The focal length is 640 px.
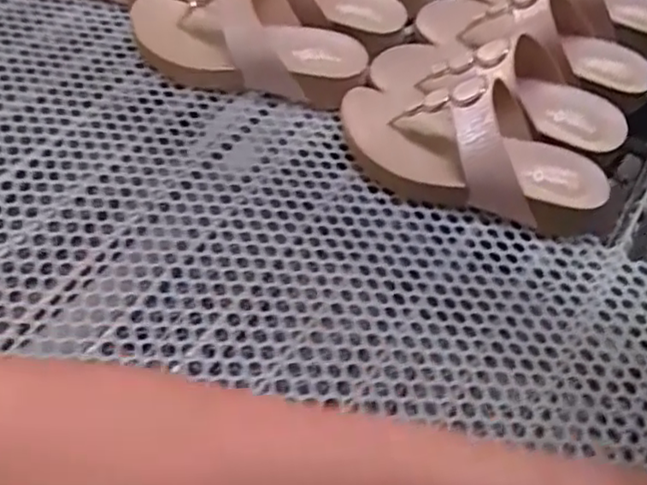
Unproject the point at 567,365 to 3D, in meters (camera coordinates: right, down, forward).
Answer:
(0.183, 0.093, 0.483)

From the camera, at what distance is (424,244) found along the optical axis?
538 mm

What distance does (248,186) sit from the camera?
55.4 centimetres

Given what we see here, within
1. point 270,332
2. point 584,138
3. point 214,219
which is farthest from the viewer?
point 584,138

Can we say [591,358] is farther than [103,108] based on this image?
No

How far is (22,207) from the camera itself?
507mm

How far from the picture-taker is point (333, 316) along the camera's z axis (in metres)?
0.486

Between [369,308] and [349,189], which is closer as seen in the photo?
[369,308]

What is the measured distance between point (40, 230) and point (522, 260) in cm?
39.4

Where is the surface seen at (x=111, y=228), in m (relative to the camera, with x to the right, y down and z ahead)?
(-0.172, -0.011, 0.509)

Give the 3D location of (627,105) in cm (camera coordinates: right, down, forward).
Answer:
(29.2, -13.1, 63.4)

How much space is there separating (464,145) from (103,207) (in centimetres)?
30.2

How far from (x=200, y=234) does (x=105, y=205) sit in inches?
3.33

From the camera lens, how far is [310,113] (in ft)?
1.997

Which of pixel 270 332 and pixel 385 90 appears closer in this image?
pixel 270 332

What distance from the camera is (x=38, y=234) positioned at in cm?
49.6

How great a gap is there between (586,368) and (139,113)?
435 millimetres

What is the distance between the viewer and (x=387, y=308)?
0.496 m

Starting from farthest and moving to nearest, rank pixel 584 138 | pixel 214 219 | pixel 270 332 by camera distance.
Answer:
pixel 584 138, pixel 214 219, pixel 270 332

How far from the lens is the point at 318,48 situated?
0.598 meters

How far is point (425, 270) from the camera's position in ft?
1.718

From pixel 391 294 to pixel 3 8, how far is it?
490 mm

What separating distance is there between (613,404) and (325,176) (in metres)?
0.293
